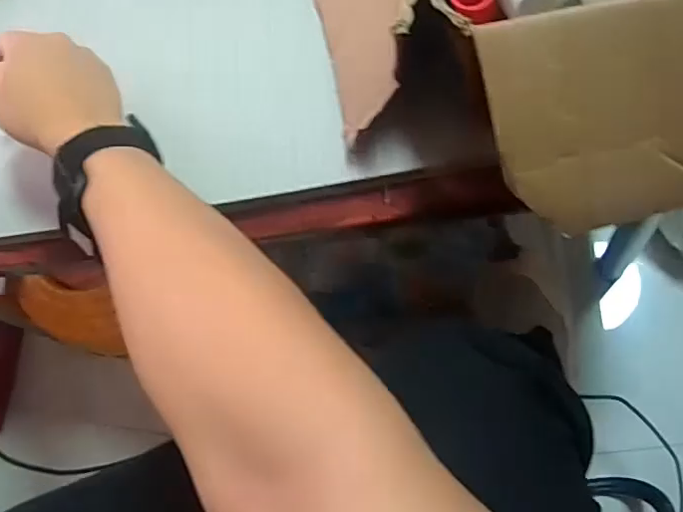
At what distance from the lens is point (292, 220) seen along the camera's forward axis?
0.385m

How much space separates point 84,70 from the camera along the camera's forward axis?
354 millimetres

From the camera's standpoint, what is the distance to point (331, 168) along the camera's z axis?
369 millimetres

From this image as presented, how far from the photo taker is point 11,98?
0.333 m

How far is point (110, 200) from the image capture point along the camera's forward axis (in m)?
0.285
